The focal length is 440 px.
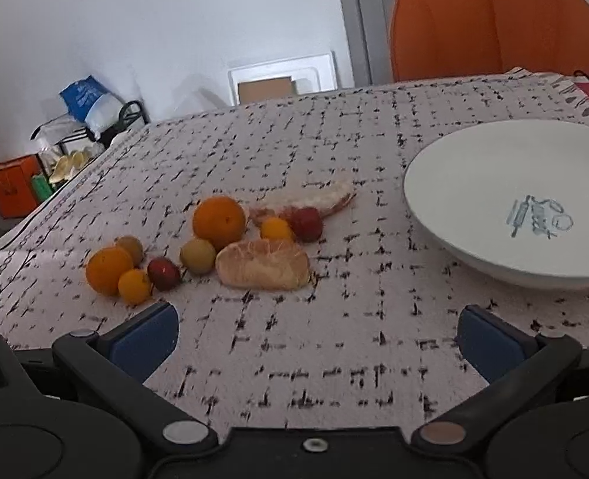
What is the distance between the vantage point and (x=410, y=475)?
0.164 feet

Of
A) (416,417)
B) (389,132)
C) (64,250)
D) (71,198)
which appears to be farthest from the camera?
(71,198)

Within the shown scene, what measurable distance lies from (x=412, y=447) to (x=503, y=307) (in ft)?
0.66

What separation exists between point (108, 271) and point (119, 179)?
0.782 feet

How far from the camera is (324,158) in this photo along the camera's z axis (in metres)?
0.42

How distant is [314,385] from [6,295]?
308 mm

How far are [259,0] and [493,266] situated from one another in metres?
1.71

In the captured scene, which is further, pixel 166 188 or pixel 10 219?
pixel 10 219

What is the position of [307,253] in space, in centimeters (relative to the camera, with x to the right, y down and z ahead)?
(0.9, 1.0, 31.3)

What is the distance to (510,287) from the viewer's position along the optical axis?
239mm

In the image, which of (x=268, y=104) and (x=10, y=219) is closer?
(x=268, y=104)

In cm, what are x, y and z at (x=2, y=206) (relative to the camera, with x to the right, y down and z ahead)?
(-184.2, -16.2, 230.3)

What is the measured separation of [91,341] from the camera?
91mm

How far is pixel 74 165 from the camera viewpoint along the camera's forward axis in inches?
77.32

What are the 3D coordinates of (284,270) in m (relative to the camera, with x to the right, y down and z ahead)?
(-0.007, 0.020, 0.285)

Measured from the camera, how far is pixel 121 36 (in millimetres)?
1759

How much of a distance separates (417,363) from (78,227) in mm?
356

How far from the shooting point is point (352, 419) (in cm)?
19.7

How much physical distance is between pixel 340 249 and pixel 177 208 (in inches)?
6.83

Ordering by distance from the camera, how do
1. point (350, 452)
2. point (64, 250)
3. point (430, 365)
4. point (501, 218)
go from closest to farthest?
point (350, 452) < point (430, 365) < point (501, 218) < point (64, 250)

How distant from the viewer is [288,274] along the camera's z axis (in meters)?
0.28

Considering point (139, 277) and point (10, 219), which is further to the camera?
point (10, 219)

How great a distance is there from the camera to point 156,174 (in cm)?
48.5
